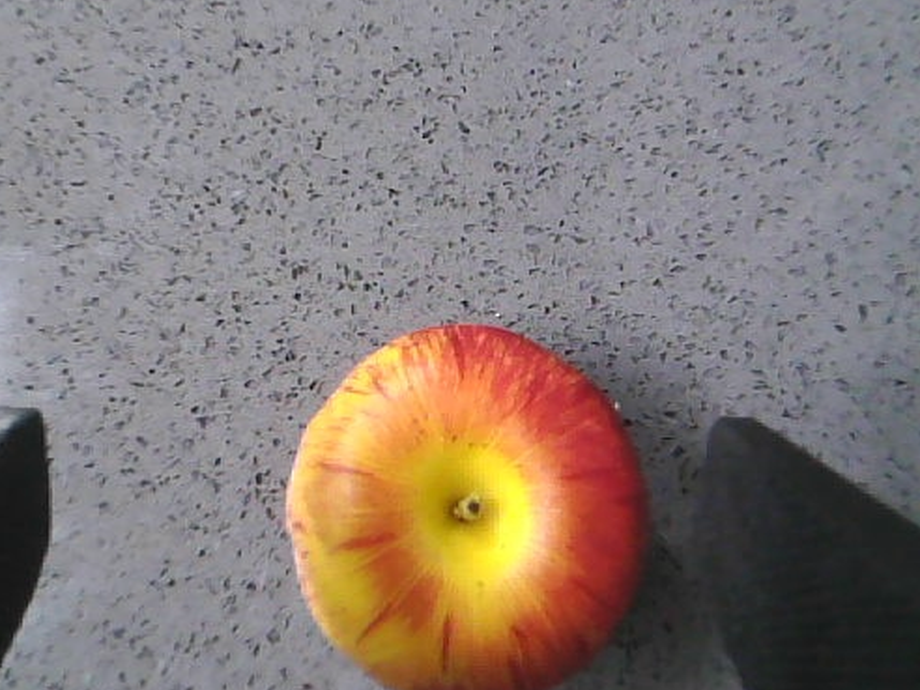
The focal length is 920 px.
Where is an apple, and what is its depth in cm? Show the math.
Position in the image: (468, 520)
Opposite edges: (326, 402), (611, 633)
Apparent size = sqrt((611 - 326)^2 + (633 - 402)^2) = 367 px
Actual size ≈ 6.6 cm
Distance from the camera = focal length * actual size / apparent size = 920 * 6.6 / 367 = 16.5 cm
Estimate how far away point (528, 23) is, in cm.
26.6
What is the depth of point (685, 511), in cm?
22.3
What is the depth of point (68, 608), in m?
0.23
